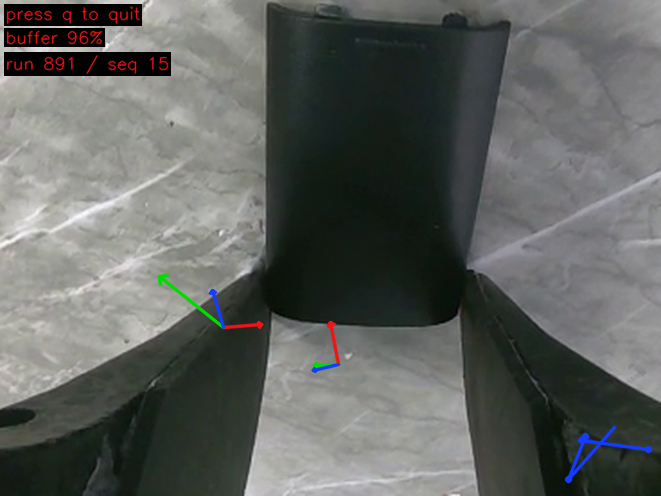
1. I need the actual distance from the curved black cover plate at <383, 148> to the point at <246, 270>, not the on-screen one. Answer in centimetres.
4.5 cm
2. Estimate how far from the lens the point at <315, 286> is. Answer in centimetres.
13.9 cm
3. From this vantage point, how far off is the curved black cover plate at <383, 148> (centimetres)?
12.0 cm
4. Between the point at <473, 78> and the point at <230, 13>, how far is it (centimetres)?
4.1 cm
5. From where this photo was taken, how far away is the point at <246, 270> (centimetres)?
15.0 cm
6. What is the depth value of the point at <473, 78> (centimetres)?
11.3 cm
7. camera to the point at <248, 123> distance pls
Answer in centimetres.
12.7 cm
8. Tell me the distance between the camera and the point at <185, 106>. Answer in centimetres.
12.6 cm
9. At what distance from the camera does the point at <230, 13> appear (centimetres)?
11.4 cm
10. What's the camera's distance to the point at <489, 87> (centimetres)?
11.6 cm
